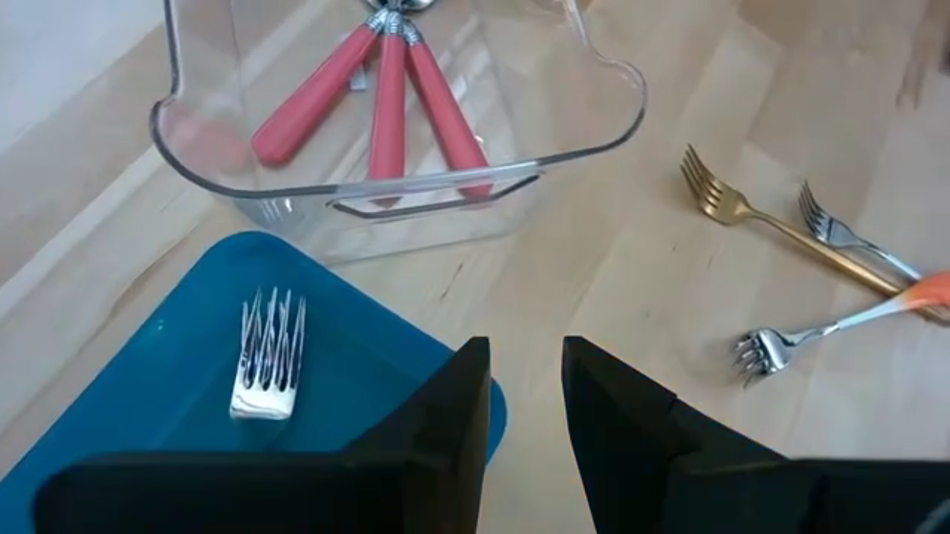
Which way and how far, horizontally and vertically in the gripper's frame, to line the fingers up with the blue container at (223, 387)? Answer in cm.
12.7 cm to the left, then 6.9 cm down
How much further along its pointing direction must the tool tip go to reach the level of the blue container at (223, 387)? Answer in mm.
89 mm
